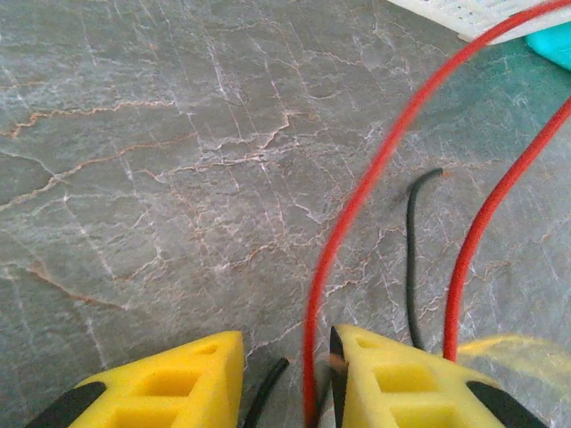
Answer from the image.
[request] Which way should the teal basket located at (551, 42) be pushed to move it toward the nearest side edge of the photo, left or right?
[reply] Right
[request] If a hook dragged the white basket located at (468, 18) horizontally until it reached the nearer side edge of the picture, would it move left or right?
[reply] Right
